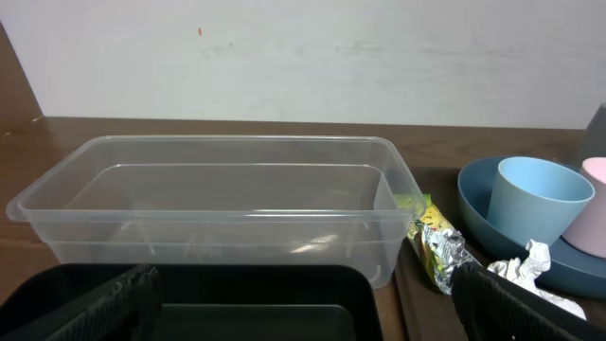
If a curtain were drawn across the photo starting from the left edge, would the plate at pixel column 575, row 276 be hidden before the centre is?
no
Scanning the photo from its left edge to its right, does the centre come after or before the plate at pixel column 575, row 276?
before
